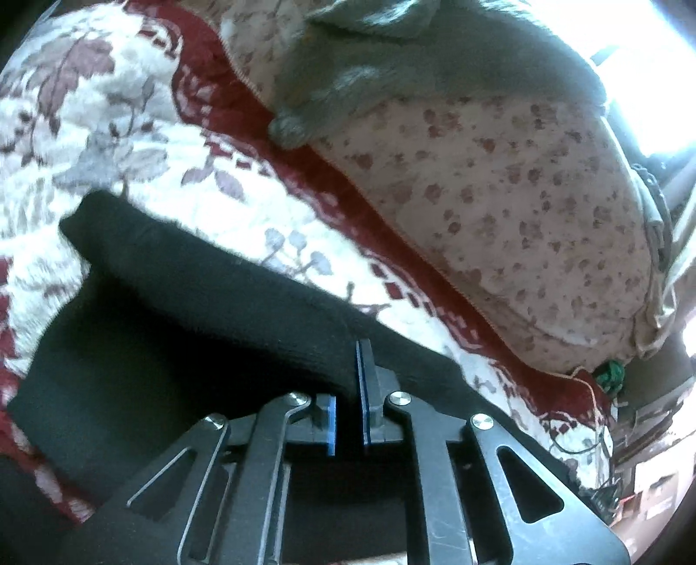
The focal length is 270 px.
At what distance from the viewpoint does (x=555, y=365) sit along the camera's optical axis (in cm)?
49.1

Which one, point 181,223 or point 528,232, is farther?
point 528,232

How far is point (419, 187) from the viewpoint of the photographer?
0.39 metres

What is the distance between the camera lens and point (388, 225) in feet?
1.35

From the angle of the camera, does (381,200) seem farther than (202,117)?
Yes

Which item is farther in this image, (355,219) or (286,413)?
(355,219)

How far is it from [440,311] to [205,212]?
1.036ft

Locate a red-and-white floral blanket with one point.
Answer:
[109,131]

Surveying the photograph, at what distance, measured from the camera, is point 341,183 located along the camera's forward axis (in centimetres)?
37.7

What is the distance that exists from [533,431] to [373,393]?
50.7 cm

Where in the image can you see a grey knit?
[413, 57]

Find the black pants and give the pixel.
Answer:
[183, 313]

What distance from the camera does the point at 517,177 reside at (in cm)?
38.6

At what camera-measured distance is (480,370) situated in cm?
33.1

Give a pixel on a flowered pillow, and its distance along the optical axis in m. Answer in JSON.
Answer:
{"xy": [522, 209], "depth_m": 0.404}

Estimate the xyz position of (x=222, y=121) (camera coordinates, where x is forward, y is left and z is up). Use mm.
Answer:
(305, 176, 236)

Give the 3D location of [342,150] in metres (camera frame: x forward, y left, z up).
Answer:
(0.376, 0.003, 0.205)

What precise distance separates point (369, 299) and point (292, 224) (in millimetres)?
108

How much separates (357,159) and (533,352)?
0.55 meters

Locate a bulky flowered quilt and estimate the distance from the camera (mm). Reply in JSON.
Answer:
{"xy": [500, 209], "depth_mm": 401}

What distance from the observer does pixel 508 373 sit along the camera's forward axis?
0.41 metres

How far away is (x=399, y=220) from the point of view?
1.346ft
